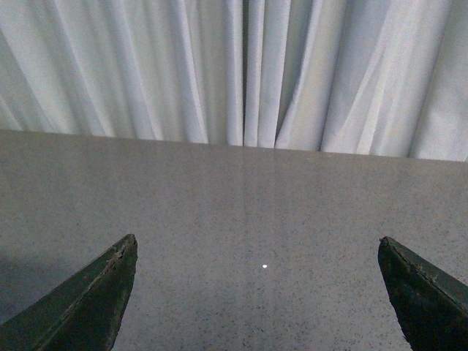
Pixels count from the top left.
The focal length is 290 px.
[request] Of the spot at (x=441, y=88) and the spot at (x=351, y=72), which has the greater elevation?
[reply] spot at (x=351, y=72)
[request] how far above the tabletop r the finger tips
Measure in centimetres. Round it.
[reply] 23
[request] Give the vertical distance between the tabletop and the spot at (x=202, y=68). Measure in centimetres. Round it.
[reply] 17
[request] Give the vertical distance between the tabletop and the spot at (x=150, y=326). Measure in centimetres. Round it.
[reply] 0
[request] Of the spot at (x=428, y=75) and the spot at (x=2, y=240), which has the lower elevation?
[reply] spot at (x=2, y=240)
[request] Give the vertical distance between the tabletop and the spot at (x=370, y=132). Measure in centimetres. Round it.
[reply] 6
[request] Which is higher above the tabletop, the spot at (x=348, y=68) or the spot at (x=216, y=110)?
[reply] spot at (x=348, y=68)
